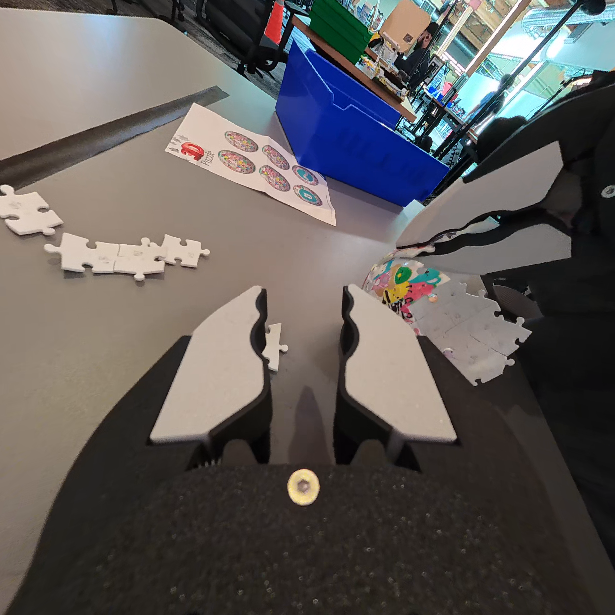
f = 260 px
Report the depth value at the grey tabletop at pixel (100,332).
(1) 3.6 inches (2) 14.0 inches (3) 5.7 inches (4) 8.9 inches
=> (3)
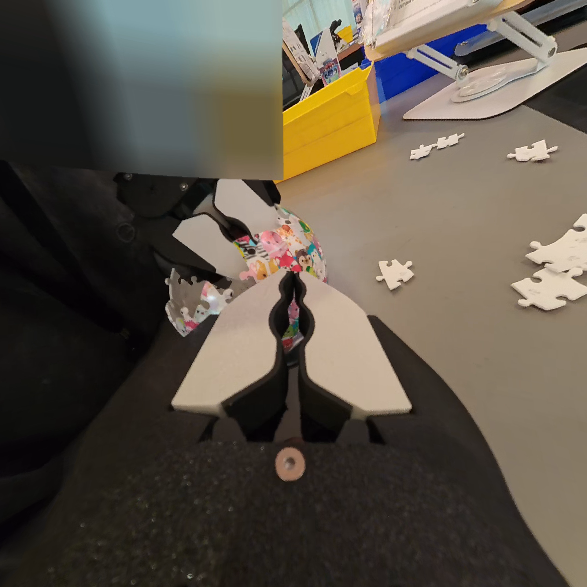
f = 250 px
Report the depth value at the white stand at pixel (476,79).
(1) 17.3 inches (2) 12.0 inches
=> (1)
